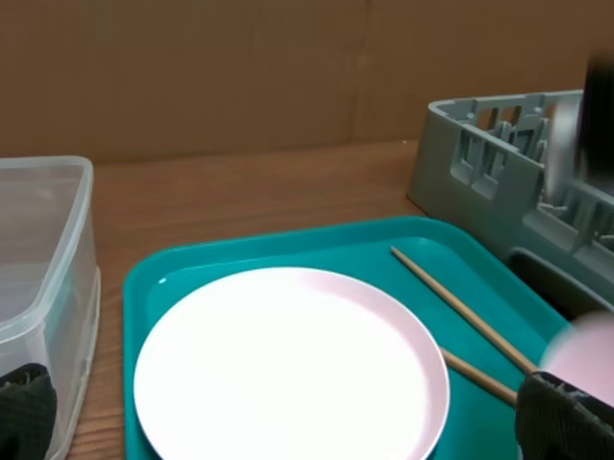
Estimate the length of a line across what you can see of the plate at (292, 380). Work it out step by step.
Real size: about 18.4 cm
Opposite edges: (136, 377), (446, 377)
Size in pixels = 446 - 136 = 310 px
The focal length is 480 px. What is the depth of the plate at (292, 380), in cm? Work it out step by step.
Distance from the camera = focal length * real size / size in pixels = 480 * 18.4 / 310 = 28.5 cm
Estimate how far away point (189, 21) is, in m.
0.537
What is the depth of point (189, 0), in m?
0.527
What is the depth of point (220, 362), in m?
0.311
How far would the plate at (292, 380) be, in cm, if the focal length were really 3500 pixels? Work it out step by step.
Distance from the camera = focal length * real size / size in pixels = 3500 * 18.4 / 310 = 207.7 cm
